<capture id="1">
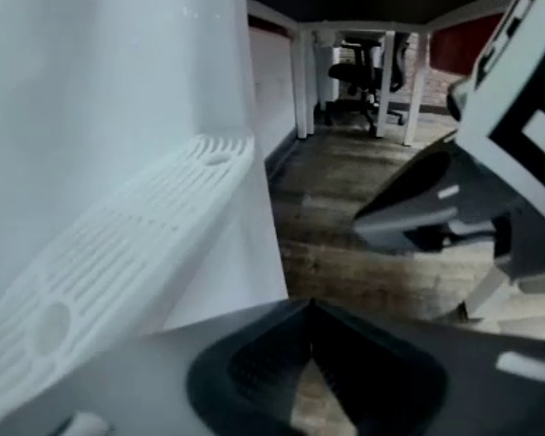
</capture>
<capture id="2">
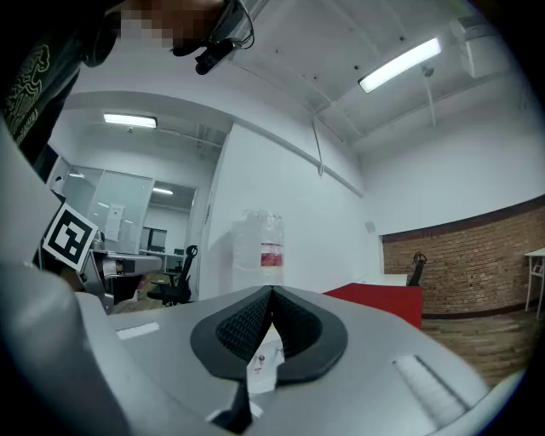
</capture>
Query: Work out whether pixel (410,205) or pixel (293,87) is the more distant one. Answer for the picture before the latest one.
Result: pixel (293,87)
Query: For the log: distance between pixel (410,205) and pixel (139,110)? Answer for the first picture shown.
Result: around 6.7 in
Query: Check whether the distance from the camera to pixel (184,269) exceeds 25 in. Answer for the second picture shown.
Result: yep
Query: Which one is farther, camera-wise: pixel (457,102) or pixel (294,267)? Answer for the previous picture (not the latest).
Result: pixel (294,267)
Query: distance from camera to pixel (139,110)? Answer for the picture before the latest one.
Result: around 4.3 in
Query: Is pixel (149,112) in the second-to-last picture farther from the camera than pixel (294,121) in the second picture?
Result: nope
